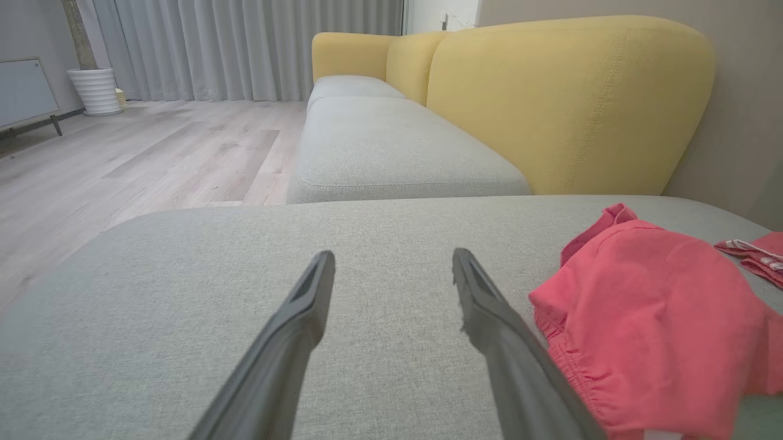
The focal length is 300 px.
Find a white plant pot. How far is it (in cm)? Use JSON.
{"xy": [93, 81], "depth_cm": 237.5}
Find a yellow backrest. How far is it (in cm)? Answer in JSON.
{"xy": [577, 92], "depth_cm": 61.2}
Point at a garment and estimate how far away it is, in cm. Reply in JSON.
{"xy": [662, 330], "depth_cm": 17.0}
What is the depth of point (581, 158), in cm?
63.9
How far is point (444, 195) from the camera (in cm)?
65.5
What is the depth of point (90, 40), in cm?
256.4
